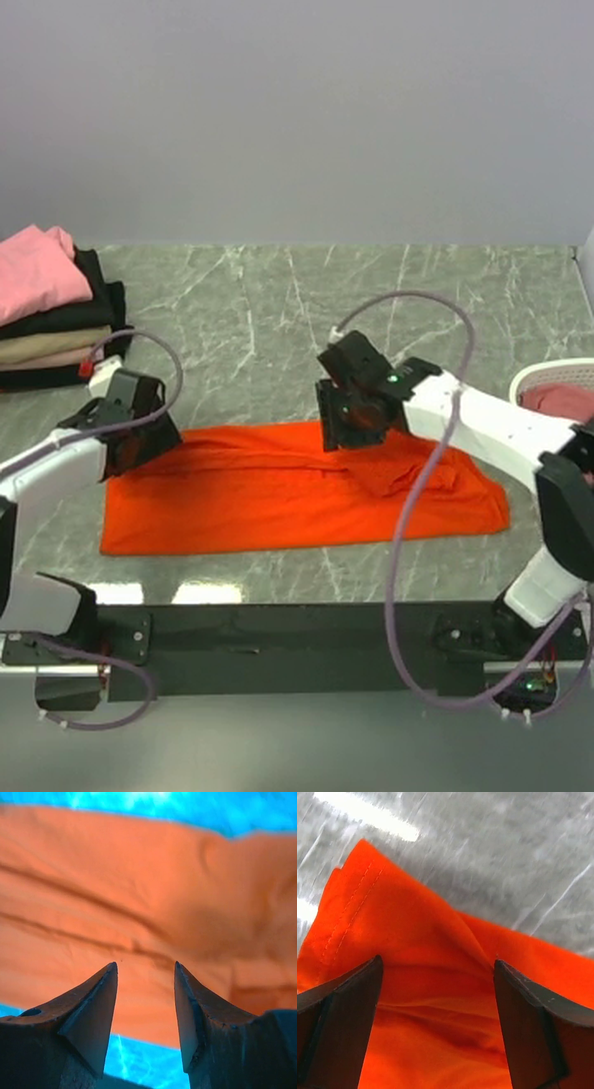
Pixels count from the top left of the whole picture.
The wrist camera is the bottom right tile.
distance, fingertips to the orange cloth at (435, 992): 1.1 inches.
